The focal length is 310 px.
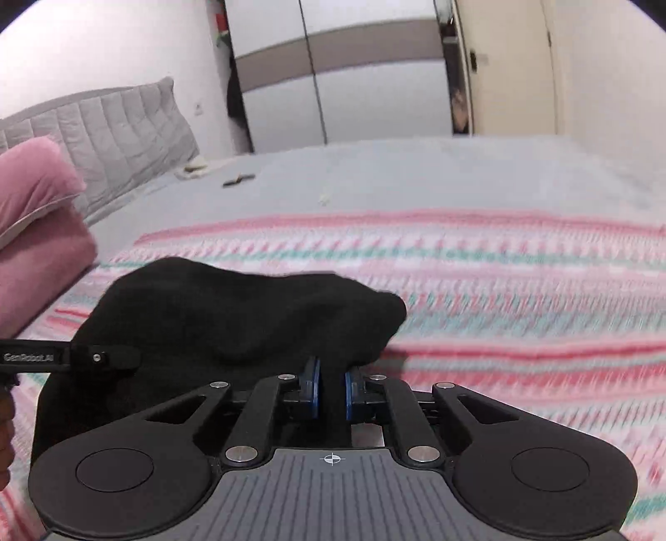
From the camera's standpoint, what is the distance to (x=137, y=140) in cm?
121.7

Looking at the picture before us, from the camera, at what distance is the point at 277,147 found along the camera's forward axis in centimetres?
209.1

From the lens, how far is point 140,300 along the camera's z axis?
15.4cm

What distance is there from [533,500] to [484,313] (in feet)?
0.761

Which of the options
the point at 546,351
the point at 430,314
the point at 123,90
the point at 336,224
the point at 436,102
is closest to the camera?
the point at 546,351

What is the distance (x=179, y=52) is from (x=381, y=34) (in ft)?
4.359

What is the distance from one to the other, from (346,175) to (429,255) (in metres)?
0.456

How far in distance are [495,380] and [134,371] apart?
225 millimetres

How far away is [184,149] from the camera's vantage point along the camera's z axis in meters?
1.501

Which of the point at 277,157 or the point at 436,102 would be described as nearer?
the point at 277,157

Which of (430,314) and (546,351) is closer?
(546,351)

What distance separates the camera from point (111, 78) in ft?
3.313

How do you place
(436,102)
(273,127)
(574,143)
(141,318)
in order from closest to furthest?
(141,318)
(574,143)
(436,102)
(273,127)

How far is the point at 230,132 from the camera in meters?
2.064

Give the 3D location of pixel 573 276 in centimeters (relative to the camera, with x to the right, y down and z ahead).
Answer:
(25.2, -1.3, 25.7)

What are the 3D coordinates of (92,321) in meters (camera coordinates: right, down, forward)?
(-0.151, 0.020, 0.147)

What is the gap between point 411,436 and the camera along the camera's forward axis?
0.200 feet

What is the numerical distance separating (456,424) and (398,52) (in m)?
2.100

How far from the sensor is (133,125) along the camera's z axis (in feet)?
3.899

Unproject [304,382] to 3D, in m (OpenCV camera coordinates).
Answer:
(-0.011, 0.032, 0.104)

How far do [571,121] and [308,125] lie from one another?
1985 millimetres

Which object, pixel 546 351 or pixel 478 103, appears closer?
pixel 546 351

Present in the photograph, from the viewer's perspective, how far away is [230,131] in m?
2.076
